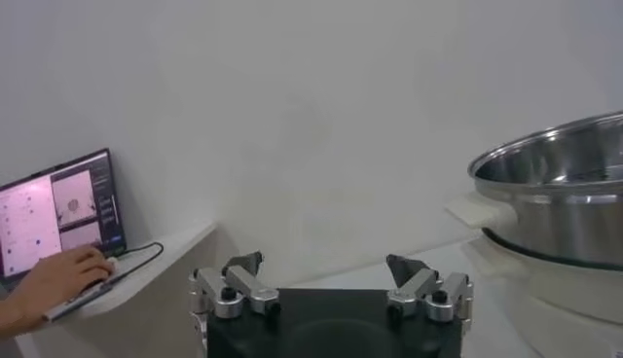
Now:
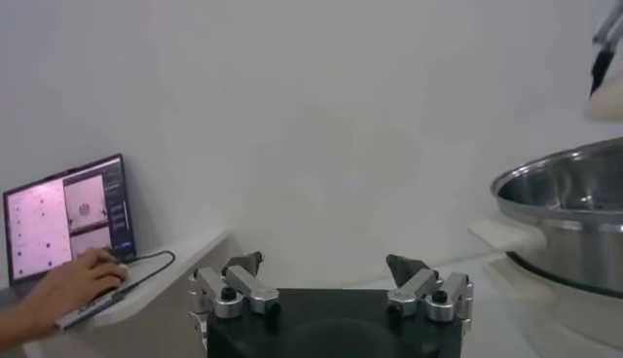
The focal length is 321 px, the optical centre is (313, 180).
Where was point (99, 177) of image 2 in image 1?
[87, 172]
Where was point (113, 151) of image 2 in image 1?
[101, 145]
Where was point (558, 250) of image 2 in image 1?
[527, 224]
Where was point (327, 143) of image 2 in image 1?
[313, 132]
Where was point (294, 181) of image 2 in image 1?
[281, 170]
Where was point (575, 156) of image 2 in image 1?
[551, 136]
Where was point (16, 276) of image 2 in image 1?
[6, 274]
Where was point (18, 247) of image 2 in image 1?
[8, 245]
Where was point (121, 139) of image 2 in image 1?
[107, 134]
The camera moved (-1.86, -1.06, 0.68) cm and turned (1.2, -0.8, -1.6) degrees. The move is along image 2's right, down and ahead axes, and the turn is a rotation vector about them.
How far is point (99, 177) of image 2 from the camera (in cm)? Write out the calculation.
Match in image 1: (87, 172)
Lens distortion: small
Corrected for the turn = (87, 172) rotated by (-1.2, 0.8, 1.6) degrees = (94, 173)
Shift in x = 94 − 99 = -5 px, too small to triangulate
Depth ≈ 78.3 cm
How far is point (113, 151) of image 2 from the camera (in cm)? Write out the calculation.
Match in image 1: (101, 145)
Lens distortion: small
Corrected for the turn = (101, 145) rotated by (-1.2, 0.8, 1.6) degrees = (109, 146)
Shift in y = 146 − 151 = -5 px, too small to triangulate
Depth ≈ 79.2 cm
